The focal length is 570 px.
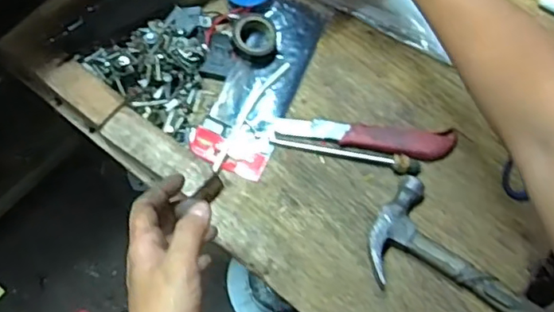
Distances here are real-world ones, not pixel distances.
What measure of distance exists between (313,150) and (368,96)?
0.091 meters

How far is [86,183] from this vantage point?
895 mm

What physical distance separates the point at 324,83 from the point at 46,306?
0.546 meters

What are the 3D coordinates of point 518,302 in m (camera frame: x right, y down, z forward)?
(0.223, 0.135, 0.513)

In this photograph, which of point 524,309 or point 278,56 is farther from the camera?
point 278,56

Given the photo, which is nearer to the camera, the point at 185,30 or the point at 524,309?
the point at 524,309

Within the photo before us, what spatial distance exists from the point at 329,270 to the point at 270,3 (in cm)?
31.6

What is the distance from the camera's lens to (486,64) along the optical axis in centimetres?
42.0

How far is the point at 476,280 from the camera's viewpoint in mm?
526

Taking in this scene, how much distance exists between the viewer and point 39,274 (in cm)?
87.3

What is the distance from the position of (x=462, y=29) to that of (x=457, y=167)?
18.7cm

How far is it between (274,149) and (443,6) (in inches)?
9.01

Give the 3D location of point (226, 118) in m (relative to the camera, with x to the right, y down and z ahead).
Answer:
(-0.053, -0.040, 0.616)

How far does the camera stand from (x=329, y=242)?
567 mm

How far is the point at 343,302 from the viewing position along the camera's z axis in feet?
1.781

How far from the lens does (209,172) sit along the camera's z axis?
1.866 feet

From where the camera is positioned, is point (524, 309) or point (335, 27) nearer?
point (524, 309)

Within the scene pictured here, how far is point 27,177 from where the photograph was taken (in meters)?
0.881

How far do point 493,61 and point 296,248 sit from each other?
25.9cm

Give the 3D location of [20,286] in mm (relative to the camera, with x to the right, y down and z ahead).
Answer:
(-382, 196, 873)

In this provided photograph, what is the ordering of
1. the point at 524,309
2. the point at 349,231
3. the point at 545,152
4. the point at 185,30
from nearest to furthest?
1. the point at 545,152
2. the point at 524,309
3. the point at 349,231
4. the point at 185,30

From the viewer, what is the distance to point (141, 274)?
1.260 ft

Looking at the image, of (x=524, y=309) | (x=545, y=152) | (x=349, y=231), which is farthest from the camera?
(x=349, y=231)
